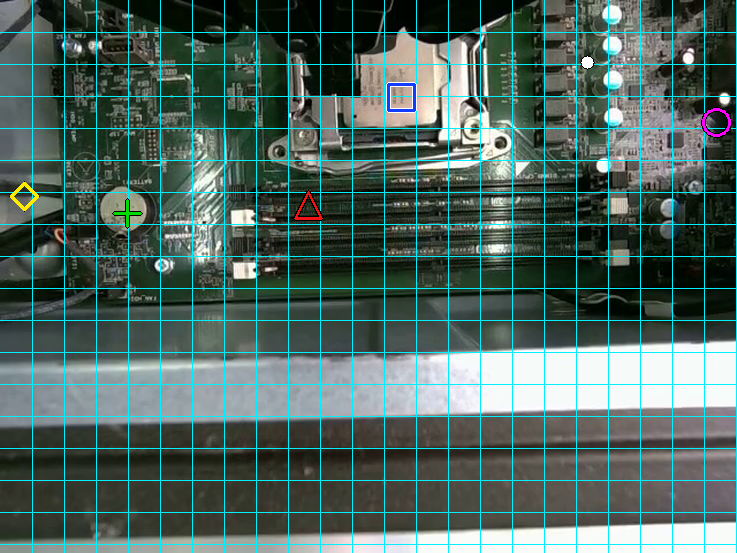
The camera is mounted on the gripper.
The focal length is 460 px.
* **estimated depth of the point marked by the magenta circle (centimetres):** 19
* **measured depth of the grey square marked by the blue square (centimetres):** 19
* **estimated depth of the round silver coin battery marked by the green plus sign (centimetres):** 19
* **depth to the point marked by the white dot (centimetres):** 19
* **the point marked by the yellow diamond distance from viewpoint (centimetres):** 21
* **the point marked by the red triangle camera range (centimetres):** 19
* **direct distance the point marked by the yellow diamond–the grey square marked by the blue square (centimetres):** 18
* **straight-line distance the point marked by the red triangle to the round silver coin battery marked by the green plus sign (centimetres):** 8
